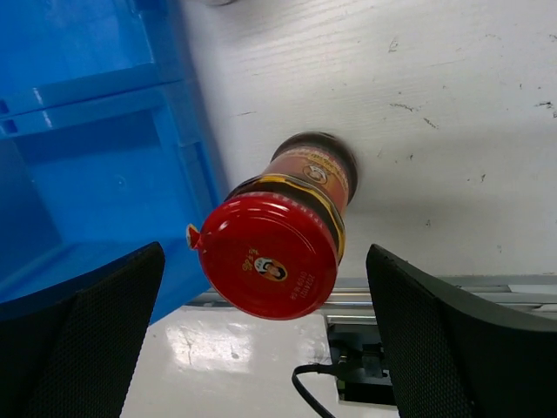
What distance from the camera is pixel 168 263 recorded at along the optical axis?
0.970 feet

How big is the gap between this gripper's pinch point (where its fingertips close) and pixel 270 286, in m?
0.018

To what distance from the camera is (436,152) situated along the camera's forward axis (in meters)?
0.240

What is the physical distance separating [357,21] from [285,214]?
15.5cm

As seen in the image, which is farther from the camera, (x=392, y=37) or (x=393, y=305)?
(x=392, y=37)

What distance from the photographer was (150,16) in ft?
0.682

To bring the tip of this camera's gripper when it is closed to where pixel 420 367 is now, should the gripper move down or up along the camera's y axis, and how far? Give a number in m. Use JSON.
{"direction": "down", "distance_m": 0.025}

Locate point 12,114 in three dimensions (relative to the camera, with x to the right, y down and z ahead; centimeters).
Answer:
(-14.6, -5.5, 18.5)

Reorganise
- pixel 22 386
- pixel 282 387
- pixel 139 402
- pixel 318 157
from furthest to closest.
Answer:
pixel 139 402
pixel 282 387
pixel 318 157
pixel 22 386

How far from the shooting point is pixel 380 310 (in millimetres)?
129

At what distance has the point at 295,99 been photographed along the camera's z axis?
0.251 m

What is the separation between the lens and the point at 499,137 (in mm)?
225

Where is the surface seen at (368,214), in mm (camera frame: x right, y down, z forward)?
(72, 0, 275)

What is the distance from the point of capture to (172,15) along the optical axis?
233 millimetres

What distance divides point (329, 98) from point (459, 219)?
13.2 cm

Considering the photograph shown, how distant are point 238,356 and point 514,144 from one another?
1.091 ft

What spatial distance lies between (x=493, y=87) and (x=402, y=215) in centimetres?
10.5

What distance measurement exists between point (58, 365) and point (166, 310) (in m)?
0.169

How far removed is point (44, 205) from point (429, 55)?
0.393 meters

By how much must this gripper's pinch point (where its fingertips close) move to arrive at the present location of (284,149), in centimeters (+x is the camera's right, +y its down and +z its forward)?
(1.0, -6.2, 9.0)

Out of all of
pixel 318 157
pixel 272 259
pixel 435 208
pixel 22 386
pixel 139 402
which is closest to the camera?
pixel 22 386

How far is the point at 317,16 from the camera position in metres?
0.224

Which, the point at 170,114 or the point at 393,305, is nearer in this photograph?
the point at 393,305

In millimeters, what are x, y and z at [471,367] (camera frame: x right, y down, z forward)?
(39, 31, 68)

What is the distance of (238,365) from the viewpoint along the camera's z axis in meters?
0.392

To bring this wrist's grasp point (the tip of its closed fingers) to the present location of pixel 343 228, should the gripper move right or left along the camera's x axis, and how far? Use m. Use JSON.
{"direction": "right", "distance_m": 0.038}

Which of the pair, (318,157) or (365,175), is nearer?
(318,157)
